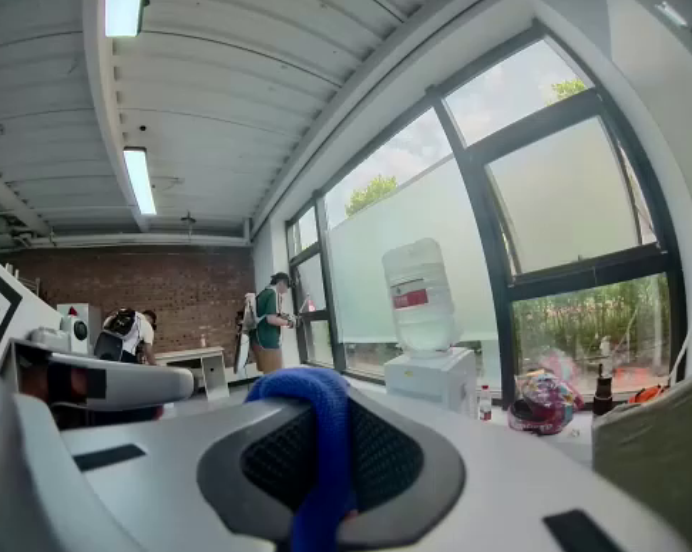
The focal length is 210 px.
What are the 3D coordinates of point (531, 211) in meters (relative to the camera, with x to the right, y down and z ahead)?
(1.040, -0.373, 0.970)

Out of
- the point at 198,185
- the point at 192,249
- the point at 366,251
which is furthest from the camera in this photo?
the point at 192,249

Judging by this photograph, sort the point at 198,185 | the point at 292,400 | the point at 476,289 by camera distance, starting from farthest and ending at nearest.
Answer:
the point at 198,185 → the point at 476,289 → the point at 292,400

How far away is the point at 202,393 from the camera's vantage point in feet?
8.41

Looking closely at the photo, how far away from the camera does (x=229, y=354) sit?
3111 mm

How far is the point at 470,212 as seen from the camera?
1.23 metres

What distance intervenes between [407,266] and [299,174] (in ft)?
6.50

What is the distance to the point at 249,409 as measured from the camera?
7.2 centimetres

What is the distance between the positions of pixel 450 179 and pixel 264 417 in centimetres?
161.2

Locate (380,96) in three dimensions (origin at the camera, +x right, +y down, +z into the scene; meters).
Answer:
(0.261, -1.343, 1.337)

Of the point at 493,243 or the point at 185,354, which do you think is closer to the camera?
the point at 493,243

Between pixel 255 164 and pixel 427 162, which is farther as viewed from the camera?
pixel 255 164

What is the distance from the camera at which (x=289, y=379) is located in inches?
3.62

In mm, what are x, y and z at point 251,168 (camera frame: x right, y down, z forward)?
(-1111, -1280, 2286)

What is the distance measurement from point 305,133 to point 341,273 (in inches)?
59.43

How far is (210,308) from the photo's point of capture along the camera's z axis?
3.12 meters

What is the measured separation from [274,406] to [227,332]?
12.316ft

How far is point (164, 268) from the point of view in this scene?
2803 millimetres

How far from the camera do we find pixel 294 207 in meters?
2.81

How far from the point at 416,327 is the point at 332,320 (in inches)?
60.83

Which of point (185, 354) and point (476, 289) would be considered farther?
point (185, 354)

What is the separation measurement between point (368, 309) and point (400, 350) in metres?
0.48

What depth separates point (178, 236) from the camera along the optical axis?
287.9 centimetres
